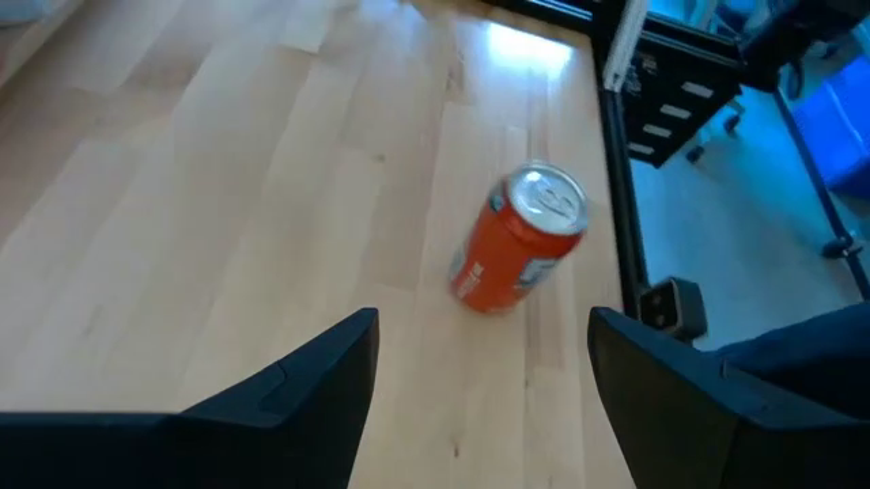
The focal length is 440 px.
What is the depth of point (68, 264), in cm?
29.8
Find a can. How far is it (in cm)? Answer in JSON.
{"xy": [533, 218], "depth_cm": 26.0}
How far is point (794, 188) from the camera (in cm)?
205.1
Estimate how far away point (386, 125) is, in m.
0.432
